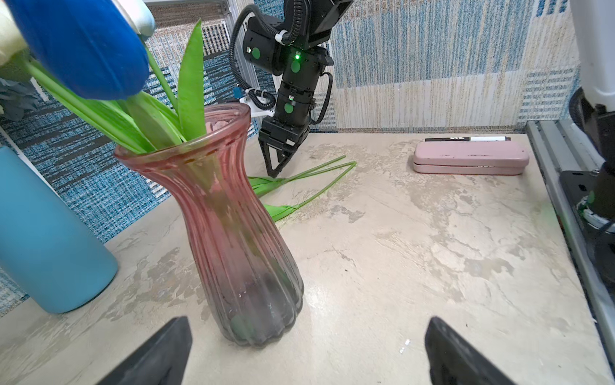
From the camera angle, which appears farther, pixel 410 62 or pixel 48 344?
pixel 410 62

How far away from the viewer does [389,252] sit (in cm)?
32.6

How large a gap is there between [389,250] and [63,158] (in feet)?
1.977

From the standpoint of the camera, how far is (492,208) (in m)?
0.353

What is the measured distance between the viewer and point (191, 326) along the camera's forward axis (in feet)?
0.979

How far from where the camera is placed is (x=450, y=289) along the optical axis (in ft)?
0.884

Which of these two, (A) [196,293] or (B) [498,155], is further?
(B) [498,155]

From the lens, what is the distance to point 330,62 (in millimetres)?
405

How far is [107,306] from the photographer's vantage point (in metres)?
0.352

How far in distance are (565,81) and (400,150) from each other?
1.048 feet

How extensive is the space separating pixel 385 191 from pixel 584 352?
276 mm

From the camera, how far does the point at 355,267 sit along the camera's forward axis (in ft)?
1.044

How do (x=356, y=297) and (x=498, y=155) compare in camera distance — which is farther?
(x=498, y=155)

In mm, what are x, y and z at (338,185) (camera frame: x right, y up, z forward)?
(60, 14, 483)

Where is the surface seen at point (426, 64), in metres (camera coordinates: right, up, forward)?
(0.275, 0.276, 0.563)

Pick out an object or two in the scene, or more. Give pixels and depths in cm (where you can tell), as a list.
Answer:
- pink case (471, 158): 41.5 cm
- pink ribbed glass vase (230, 226)

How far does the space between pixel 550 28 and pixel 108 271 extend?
2.813 ft

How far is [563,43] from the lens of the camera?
0.446m
